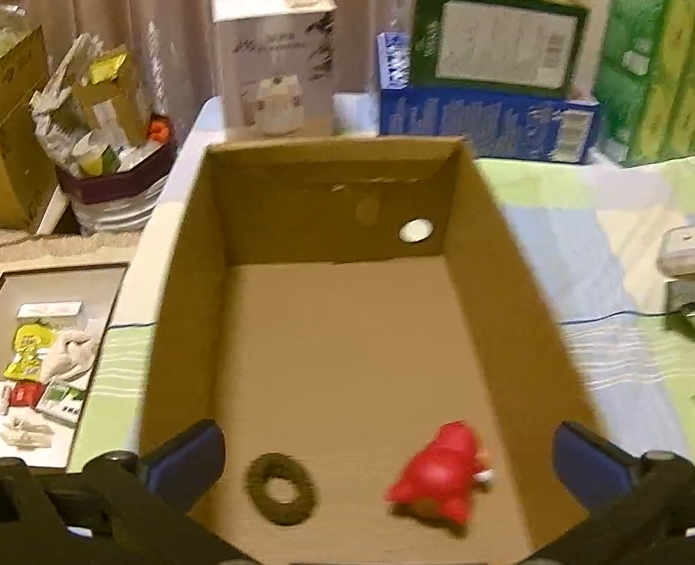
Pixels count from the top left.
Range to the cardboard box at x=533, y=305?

Judging by eye, the cardboard box at x=533, y=305 is 28.7 cm from the camera.

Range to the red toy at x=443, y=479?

Judging by eye, the red toy at x=443, y=479 is 27.9 cm from the camera.

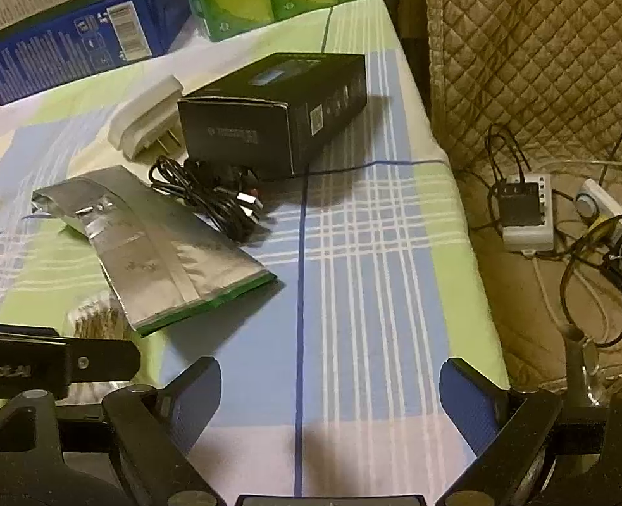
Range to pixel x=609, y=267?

Judging by eye, pixel x=609, y=267 is 56.4 cm from the camera.

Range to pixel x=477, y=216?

Judging by eye, pixel x=477, y=216 is 67.4 cm from the camera.

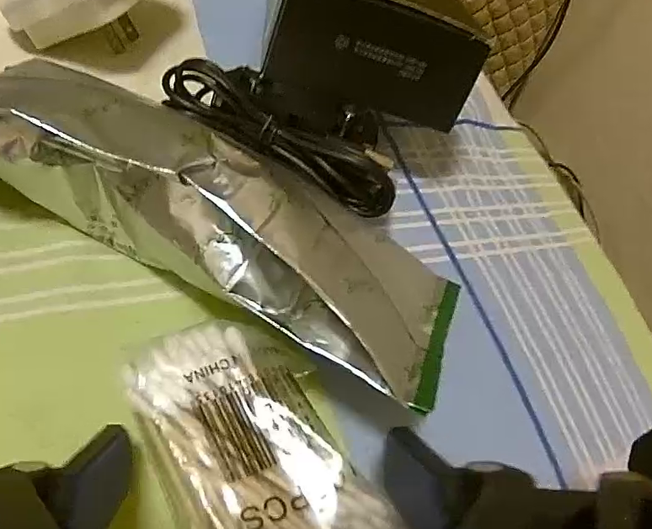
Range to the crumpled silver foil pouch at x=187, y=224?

Judging by eye, the crumpled silver foil pouch at x=187, y=224 is 16.7 cm from the camera.

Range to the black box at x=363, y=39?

Judging by eye, the black box at x=363, y=39 is 21.6 cm from the camera.

